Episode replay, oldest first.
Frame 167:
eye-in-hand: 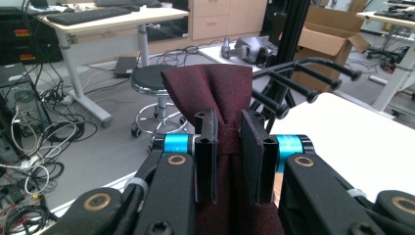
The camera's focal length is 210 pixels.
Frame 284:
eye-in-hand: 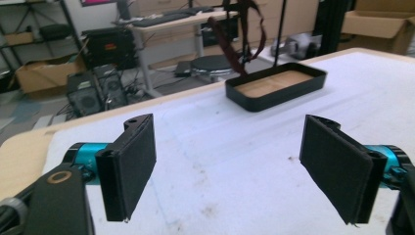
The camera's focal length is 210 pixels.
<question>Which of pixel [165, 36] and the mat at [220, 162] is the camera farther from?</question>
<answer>pixel [165, 36]</answer>
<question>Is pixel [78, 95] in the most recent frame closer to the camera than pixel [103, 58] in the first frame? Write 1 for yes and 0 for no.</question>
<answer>1</answer>
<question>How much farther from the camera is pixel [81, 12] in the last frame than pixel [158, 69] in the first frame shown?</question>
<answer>139.3cm</answer>
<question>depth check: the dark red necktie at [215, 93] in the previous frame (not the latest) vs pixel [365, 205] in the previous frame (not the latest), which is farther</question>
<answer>the dark red necktie at [215, 93] in the previous frame (not the latest)</answer>
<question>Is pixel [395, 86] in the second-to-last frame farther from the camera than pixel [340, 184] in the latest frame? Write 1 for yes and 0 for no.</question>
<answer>1</answer>
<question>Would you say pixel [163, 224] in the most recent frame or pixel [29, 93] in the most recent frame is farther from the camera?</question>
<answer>pixel [29, 93] in the most recent frame</answer>
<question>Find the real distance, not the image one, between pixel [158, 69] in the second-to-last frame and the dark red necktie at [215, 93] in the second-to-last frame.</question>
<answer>111.4cm</answer>
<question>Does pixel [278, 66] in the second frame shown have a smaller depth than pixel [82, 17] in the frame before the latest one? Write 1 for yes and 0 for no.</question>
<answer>1</answer>
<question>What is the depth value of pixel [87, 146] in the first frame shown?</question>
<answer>125.8cm</answer>
